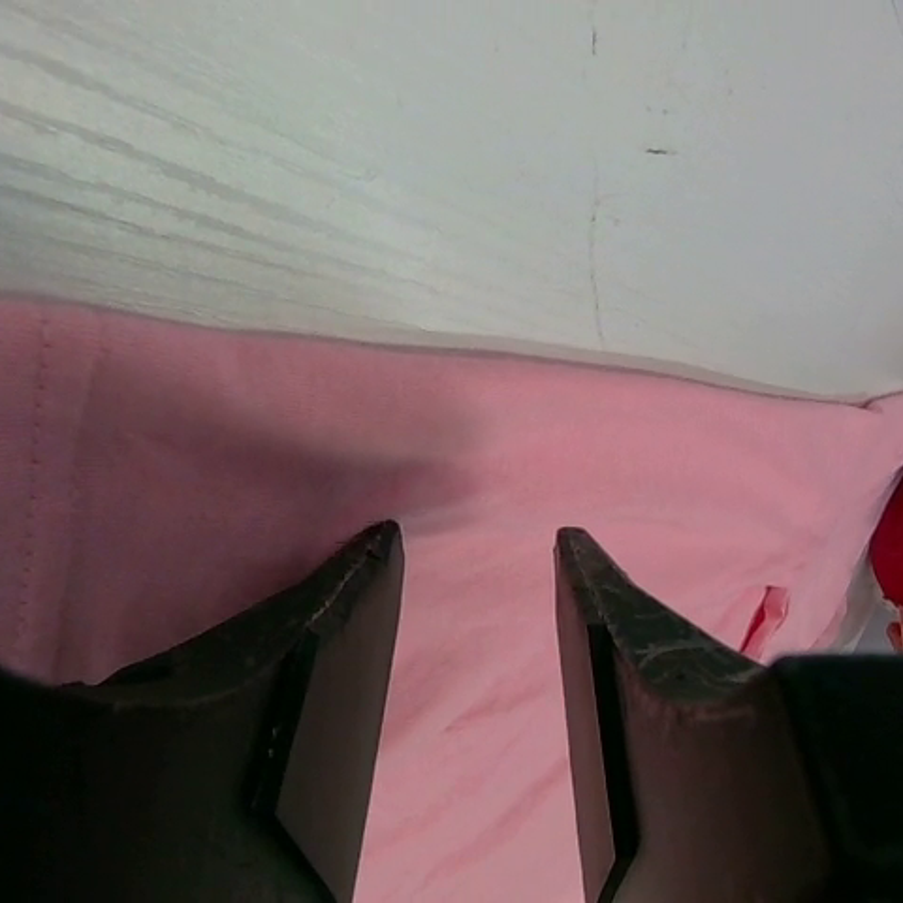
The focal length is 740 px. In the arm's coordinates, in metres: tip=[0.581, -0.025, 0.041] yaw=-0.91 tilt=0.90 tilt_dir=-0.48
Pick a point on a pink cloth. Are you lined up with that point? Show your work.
Pink cloth: pixel (128, 478)
Spot straight below the gripper: (423, 512)
Gap right in the picture ≈ -0.054 m
Gap up in the picture ≈ 0.036 m
Picture right, in the arm's axes = (cos(yaw), sin(yaw)) = (cos(-0.91), sin(-0.91)) = (0.614, -0.790)
Picture up, in the arm's axes = (-sin(yaw), cos(yaw)) = (0.790, 0.614)
Move = gap right · picture right + gap up · picture up = -0.054 · (0.614, -0.790) + 0.036 · (0.790, 0.614) = (-0.005, 0.065) m
Goal = tip + move = (0.581, -0.025) + (-0.005, 0.065) = (0.576, 0.040) m
Distance to move = √((-0.005)² + 0.065²) = 0.065 m
Lined up (within 0.02 m)? 0.065 ≥ 0.02, so no
